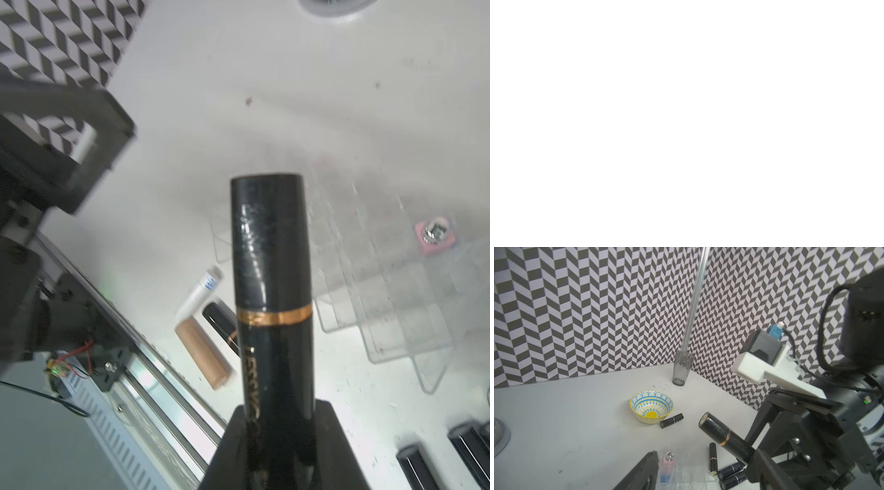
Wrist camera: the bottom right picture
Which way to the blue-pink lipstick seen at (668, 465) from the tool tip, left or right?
left
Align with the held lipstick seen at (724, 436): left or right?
right
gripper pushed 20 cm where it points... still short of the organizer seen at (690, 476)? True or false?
false
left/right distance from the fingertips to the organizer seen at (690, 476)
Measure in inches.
1.0 in to the left
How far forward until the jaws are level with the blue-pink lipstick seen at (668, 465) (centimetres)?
approximately 13.3 cm
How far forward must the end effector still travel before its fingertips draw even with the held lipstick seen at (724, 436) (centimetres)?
approximately 3.1 cm
